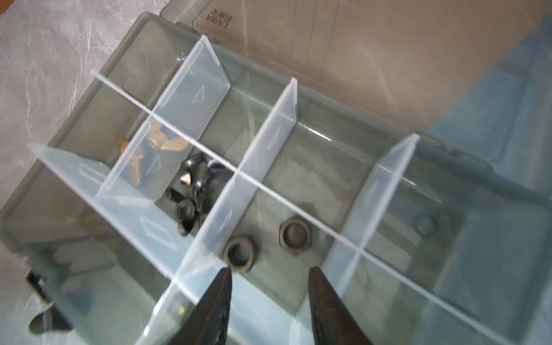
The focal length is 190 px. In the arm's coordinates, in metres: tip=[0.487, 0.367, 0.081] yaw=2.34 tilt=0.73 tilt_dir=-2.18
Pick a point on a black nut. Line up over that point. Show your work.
Black nut: at (296, 235)
Going straight down, the gripper lands at: (280, 255)
Gap right in the picture ≈ 0.013 m
Gap up in the picture ≈ 0.015 m
Picture right, in the arm's axes = (cos(yaw), sin(yaw)) = (cos(2.34), sin(2.34)) = (-0.696, 0.718)
Picture up, in the arm's axes = (-sin(yaw), cos(yaw)) = (-0.718, -0.696)
Move = gap right * picture right + gap up * picture up = 0.013 * (-0.696, 0.718) + 0.015 * (-0.718, -0.696) = (-0.020, -0.001) m
New position = tip + move = (0.487, 0.367) + (-0.020, -0.001) = (0.467, 0.366) m
Length of the move = sqrt((-0.020)^2 + (-0.001)^2) = 0.02002 m
Lined up already (within 0.02 m)? 0.02002 >= 0.02, so no
